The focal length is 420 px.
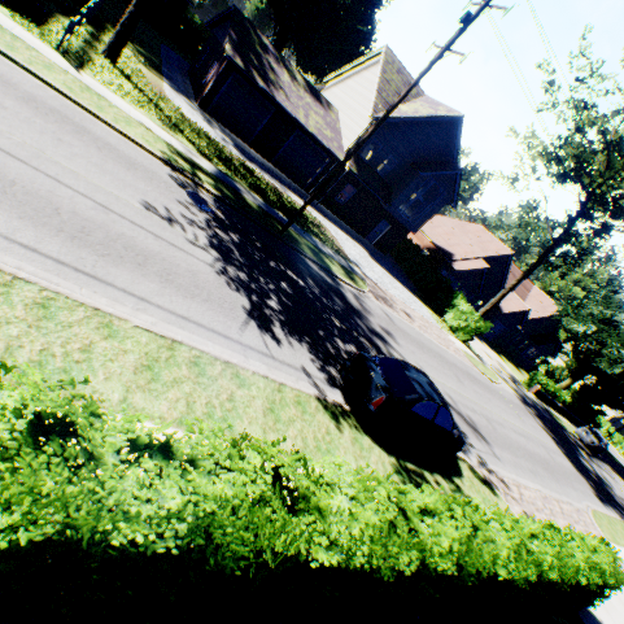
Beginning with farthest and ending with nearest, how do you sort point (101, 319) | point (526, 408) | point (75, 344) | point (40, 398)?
point (526, 408) > point (101, 319) > point (75, 344) > point (40, 398)

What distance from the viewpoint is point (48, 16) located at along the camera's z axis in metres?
16.1

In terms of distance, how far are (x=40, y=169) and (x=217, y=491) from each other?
808 centimetres

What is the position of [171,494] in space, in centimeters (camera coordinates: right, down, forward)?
(-117, 151, 340)

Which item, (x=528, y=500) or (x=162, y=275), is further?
(x=528, y=500)

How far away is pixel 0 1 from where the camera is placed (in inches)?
528

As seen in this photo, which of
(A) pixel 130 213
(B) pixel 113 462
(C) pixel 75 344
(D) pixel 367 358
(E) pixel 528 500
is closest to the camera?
(B) pixel 113 462

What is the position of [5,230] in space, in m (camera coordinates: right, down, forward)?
(-5.05, -1.35, 6.41)

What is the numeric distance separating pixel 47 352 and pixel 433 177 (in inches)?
1255

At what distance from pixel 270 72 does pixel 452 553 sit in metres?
28.0

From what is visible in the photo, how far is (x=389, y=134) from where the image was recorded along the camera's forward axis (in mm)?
30254

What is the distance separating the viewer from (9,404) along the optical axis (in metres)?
2.84

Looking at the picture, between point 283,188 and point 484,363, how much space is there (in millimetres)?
20102

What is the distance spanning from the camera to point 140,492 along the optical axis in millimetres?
3277

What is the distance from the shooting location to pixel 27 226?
6.85m

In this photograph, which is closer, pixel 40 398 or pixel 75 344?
pixel 40 398

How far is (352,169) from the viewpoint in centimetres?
2983

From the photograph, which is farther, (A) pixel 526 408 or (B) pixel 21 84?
(A) pixel 526 408

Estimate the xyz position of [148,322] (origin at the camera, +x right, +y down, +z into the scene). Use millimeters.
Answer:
(-3047, 186, 7480)

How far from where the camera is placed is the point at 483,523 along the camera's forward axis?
7135mm

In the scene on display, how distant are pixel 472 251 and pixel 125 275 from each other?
3883cm

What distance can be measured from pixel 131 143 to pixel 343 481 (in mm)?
12627

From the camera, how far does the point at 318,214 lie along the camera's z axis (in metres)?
28.2
